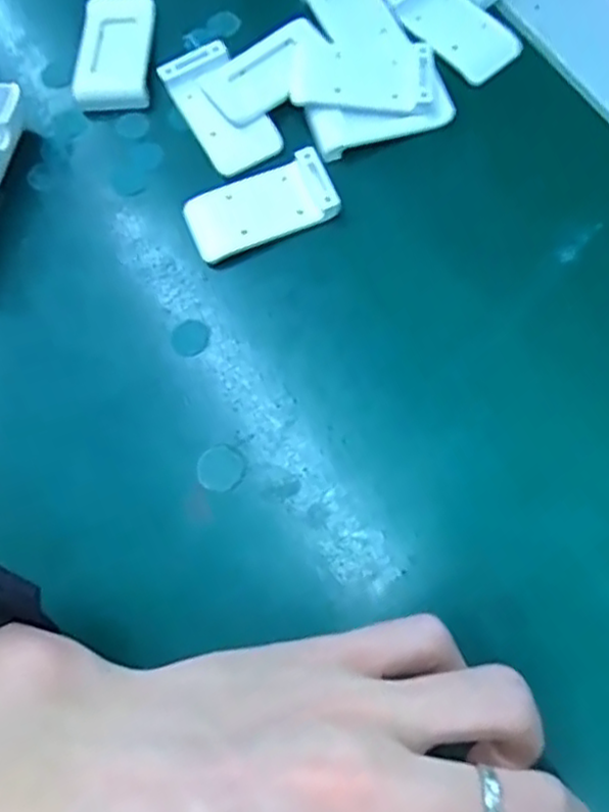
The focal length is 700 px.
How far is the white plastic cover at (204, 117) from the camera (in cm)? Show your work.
Opposite edges: (185, 54), (256, 166)
Actual span: about 5.4 cm
Apparent span = sqrt((256 - 185)^2 + (166 - 54)^2) = 133 px
Depth = focal length * actual span / apparent span = 700 * 5.4 / 133 = 28.4 cm
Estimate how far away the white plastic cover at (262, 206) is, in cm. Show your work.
Opposite edges: (193, 240), (330, 179)
Actual span: about 5.8 cm
Apparent span = sqrt((330 - 193)^2 + (240 - 179)^2) = 150 px
Depth = focal length * actual span / apparent span = 700 * 5.8 / 150 = 27.1 cm
